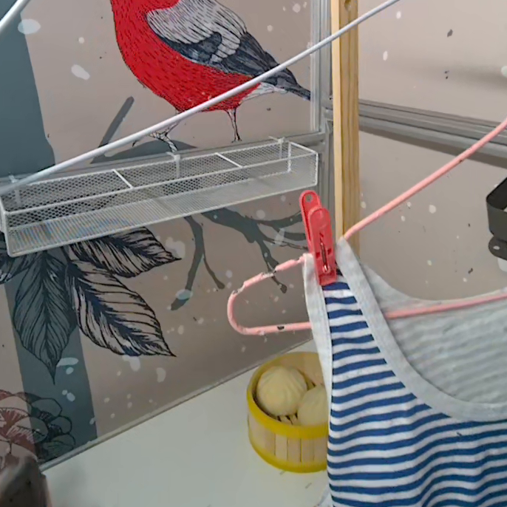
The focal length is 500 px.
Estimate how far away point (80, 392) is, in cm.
76.7
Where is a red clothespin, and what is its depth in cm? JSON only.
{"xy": [312, 212], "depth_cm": 28.9}
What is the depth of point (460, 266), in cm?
77.5
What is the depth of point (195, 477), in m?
0.670
